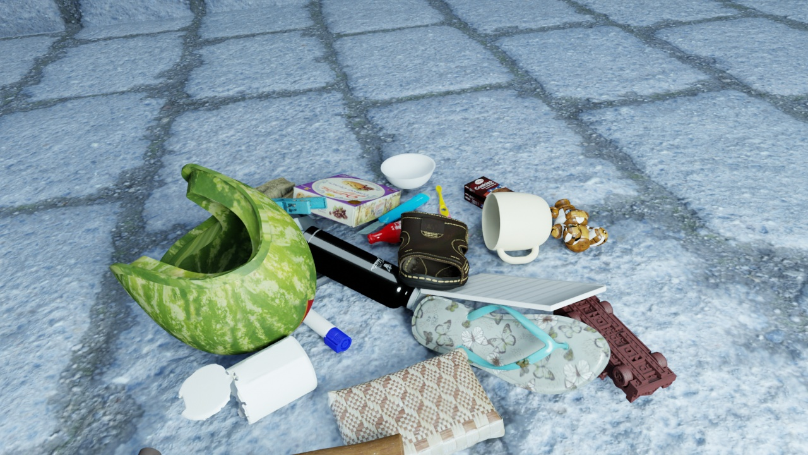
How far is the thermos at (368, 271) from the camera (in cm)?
87.0
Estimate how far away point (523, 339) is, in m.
0.713
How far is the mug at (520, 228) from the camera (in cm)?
95.9
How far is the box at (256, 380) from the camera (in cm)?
71.3
